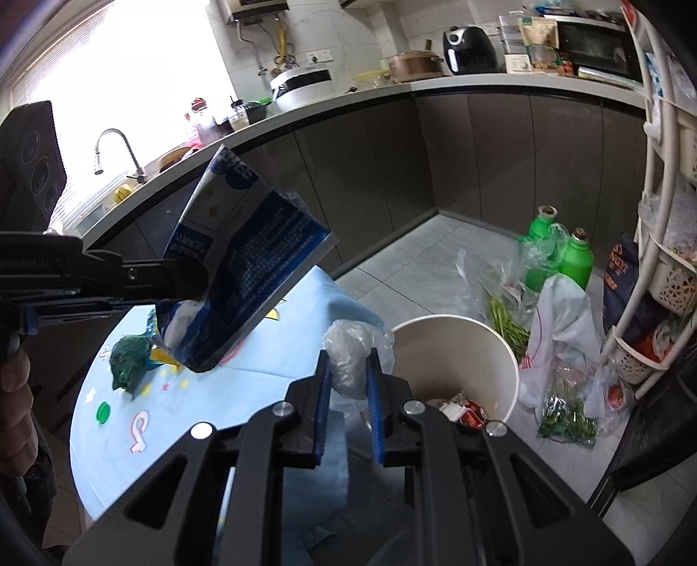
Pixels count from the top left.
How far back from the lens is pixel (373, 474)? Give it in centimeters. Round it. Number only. 65
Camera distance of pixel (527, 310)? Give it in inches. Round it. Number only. 28
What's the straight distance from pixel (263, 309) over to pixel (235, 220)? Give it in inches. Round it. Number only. 2
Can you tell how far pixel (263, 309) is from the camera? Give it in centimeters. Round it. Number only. 13
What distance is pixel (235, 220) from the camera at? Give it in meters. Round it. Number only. 0.12
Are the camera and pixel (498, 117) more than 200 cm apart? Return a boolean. False
